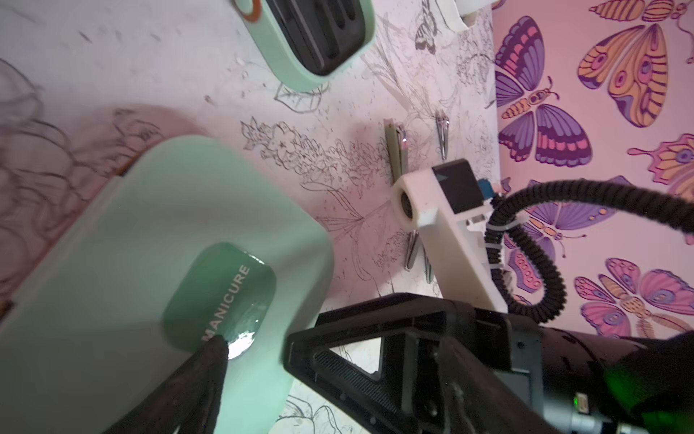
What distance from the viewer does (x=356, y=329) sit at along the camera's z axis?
117mm

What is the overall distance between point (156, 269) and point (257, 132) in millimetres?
81

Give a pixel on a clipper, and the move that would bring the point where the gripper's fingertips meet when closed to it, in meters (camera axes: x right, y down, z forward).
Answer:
[395, 150], offset (0.057, -0.106, 0.133)

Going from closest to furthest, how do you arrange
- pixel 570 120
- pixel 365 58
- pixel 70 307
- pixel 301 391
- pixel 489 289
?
pixel 70 307
pixel 489 289
pixel 301 391
pixel 365 58
pixel 570 120

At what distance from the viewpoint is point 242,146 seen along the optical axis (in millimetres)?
130

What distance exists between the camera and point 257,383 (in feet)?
0.375

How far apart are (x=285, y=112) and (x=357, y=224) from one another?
0.096m

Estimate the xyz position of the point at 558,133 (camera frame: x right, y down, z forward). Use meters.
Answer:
(0.472, -0.158, 0.511)

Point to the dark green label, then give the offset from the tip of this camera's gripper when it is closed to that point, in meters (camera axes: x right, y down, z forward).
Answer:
[222,293], offset (-0.048, -0.018, 0.009)

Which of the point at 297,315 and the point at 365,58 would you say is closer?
the point at 297,315

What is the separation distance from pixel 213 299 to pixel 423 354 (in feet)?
0.314

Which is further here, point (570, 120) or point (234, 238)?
point (570, 120)

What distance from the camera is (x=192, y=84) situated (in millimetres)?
113

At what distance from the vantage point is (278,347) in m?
0.122

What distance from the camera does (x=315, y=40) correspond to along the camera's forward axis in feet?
0.484

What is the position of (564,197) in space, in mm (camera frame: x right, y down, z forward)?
(111, -7, 117)

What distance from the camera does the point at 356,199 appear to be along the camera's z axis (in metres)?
0.198

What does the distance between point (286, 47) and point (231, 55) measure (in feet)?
0.095

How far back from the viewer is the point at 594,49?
458 millimetres
